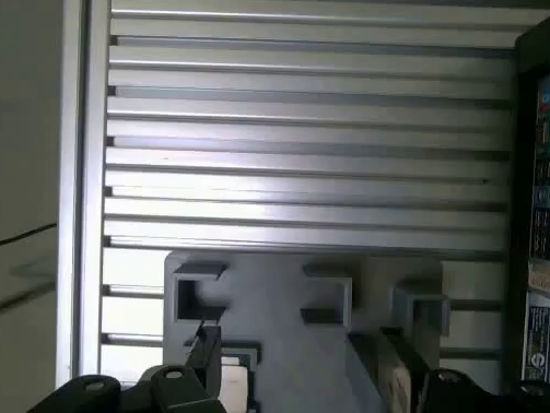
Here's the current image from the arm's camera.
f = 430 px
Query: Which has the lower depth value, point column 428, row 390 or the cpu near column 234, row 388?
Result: point column 428, row 390
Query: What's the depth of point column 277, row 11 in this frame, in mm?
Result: about 337 mm
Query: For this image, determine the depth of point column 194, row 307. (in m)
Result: about 0.331 m
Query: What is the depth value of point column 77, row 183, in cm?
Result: about 34.1 cm
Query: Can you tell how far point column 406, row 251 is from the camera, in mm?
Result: about 344 mm
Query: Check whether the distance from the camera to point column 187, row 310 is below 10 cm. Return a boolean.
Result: false
